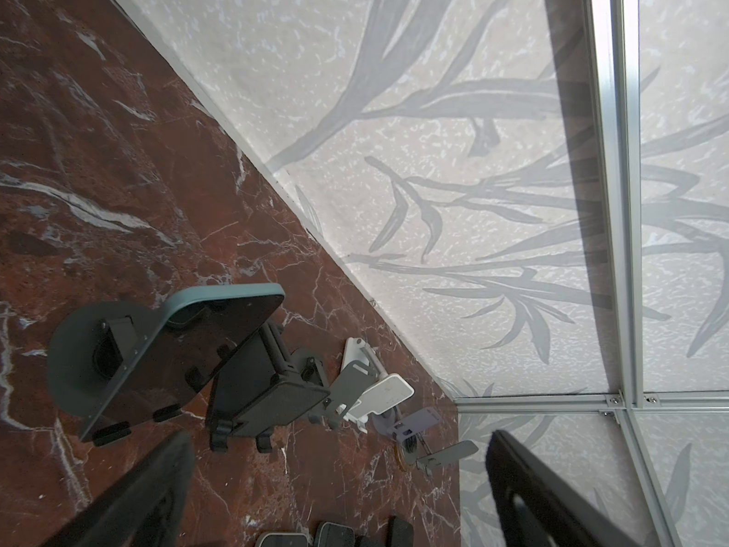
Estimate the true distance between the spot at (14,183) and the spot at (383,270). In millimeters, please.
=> 486
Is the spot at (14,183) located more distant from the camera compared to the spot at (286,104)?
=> No
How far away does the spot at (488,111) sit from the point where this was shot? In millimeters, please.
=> 370
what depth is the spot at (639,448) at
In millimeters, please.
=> 693
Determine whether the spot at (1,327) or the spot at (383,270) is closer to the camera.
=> spot at (1,327)
